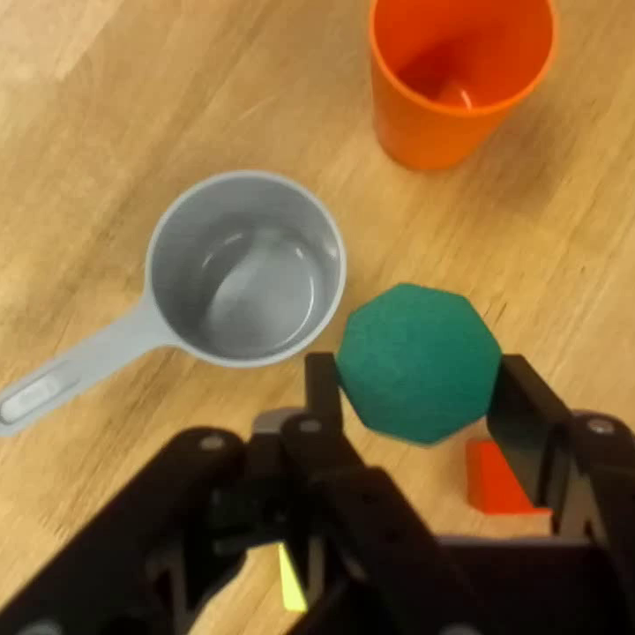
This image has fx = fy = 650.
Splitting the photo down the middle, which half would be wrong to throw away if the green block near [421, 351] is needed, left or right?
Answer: right
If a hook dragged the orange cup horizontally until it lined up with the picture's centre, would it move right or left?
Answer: left
